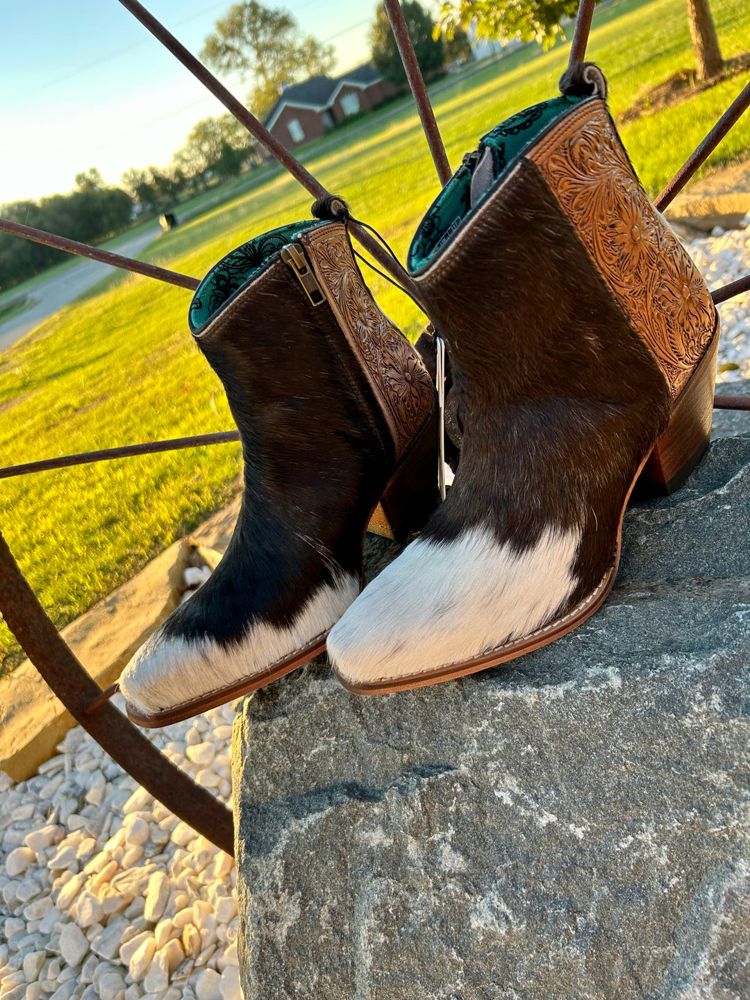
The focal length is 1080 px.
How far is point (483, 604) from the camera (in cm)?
45.4
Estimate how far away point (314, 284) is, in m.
0.512
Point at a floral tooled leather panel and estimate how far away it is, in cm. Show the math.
Location: (629, 240)
Endpoints: (563, 120), (695, 364)
Span in pixels = √((695 − 563)² + (364 − 120)²) = 277 px
True span ≈ 11.5 cm
Distance from the camera = focal length × true span / span in pixels = 1080 × 11.5 / 277 = 44.8 cm
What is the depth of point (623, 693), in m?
0.451
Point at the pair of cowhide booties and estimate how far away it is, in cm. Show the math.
Location: (520, 424)
Endpoints: (155, 724), (640, 189)
Span in pixels = √((640 − 155)² + (724 − 189)²) = 722 px
True span ≈ 31.7 cm
Distance from the camera = focal length × true span / span in pixels = 1080 × 31.7 / 722 = 47.4 cm
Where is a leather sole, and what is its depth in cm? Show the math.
Location: (649, 480)
Endpoints: (388, 693), (718, 327)
Span in pixels = √((718 − 388)² + (693 − 327)²) = 493 px
True span ≈ 23.4 cm
Distance from the camera = focal length × true span / span in pixels = 1080 × 23.4 / 493 = 51.3 cm
